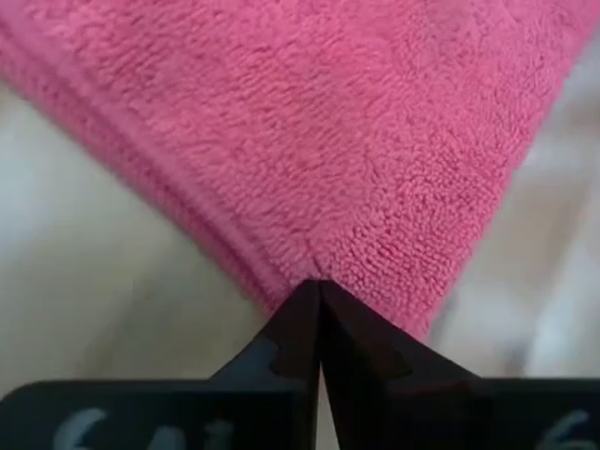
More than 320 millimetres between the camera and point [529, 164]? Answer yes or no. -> no
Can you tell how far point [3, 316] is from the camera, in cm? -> Depth: 7.1 centimetres.
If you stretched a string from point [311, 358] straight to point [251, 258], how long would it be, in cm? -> About 3.7 centimetres, straight-line.
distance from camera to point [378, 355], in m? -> Its depth is about 0.065 metres.
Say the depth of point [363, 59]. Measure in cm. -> 11.6 centimetres or so.
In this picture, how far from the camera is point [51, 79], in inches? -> It's about 3.1 inches away.
